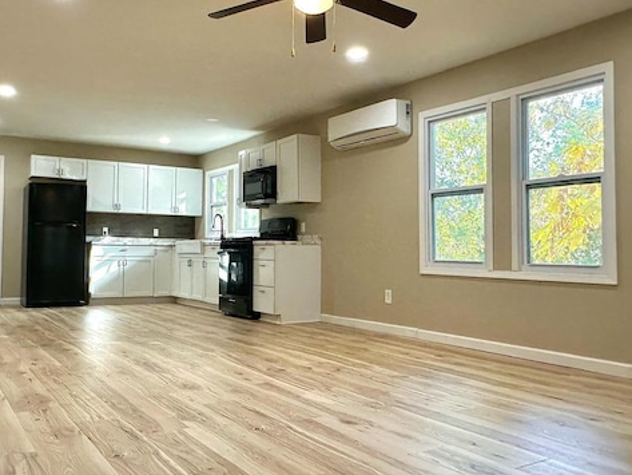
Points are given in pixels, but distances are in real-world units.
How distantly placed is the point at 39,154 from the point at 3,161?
1.60 feet

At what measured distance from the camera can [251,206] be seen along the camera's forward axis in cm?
748

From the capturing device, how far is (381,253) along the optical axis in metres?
5.71

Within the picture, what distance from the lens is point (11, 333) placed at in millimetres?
5238

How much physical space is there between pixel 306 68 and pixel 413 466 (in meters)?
3.75

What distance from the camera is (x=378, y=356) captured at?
4339 mm

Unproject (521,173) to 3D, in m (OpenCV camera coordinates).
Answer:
(1.56, -0.49, 4.48)

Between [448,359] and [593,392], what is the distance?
43.5 inches

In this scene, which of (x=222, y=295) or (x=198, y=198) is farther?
(x=198, y=198)

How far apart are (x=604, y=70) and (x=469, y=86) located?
1153 millimetres

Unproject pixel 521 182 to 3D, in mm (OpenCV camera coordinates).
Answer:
(1559, -417, 4482)

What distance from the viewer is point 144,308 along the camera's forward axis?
25.6 ft

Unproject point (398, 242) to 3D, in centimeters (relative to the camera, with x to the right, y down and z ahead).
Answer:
(78, 5, 551)

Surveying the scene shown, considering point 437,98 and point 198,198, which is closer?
point 437,98

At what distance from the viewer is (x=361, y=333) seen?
5.54 meters

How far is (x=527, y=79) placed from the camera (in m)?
4.45

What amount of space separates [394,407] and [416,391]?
1.25 ft

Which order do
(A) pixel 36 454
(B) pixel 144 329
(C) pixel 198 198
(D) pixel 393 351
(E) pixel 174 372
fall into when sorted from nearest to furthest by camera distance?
(A) pixel 36 454, (E) pixel 174 372, (D) pixel 393 351, (B) pixel 144 329, (C) pixel 198 198

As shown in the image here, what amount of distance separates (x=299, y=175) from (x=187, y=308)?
2.76m

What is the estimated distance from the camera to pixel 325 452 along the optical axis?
2252 millimetres

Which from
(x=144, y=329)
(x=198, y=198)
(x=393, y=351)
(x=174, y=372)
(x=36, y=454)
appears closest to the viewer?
(x=36, y=454)

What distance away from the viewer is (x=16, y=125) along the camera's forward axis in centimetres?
727

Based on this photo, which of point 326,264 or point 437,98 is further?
point 326,264
